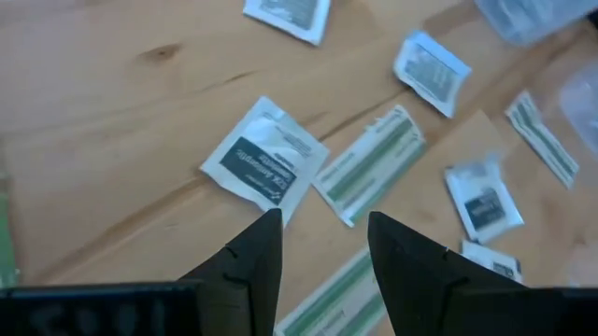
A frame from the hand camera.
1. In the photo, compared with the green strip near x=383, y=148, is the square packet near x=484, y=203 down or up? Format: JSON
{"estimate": "down"}
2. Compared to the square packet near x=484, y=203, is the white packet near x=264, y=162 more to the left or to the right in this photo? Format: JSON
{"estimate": "left"}
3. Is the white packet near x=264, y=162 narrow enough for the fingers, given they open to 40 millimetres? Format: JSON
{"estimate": false}
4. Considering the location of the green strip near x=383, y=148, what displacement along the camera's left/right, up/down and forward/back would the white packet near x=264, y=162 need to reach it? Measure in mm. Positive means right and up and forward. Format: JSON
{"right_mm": 72, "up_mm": 10, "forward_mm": 32}
